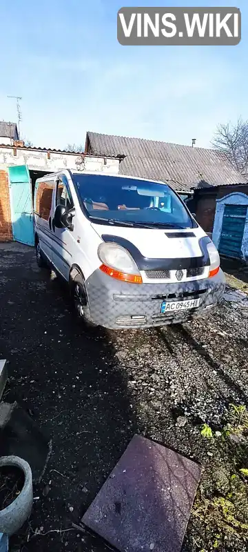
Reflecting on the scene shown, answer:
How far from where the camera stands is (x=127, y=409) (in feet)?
7.39

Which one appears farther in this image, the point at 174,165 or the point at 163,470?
the point at 174,165

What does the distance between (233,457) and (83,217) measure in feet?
8.68

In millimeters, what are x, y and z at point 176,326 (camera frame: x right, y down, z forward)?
(740, 721, 3775)

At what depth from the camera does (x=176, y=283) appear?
112 inches

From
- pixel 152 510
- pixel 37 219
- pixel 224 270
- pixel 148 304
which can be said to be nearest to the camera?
pixel 152 510

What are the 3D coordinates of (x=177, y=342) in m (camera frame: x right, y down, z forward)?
(0.67, 0.84, 3.35)

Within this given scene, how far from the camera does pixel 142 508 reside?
5.05ft

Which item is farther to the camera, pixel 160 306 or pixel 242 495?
pixel 160 306

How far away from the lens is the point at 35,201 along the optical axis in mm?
6660

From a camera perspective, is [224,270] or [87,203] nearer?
[87,203]

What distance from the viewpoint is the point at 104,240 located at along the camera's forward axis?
108 inches

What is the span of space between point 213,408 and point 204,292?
124 cm

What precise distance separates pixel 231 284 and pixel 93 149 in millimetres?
15478

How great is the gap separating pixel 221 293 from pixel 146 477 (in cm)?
219

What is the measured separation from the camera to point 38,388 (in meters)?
2.48

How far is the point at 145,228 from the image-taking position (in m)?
3.10

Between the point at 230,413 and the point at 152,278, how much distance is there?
1386mm

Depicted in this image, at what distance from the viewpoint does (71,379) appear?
261cm

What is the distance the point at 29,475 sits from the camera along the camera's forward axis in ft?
4.88

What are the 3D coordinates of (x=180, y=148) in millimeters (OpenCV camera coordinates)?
(4349, -9845, 20547)

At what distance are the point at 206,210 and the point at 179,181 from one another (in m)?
4.58

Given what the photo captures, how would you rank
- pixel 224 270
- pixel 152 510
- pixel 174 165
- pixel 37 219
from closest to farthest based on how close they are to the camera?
pixel 152 510, pixel 37 219, pixel 224 270, pixel 174 165
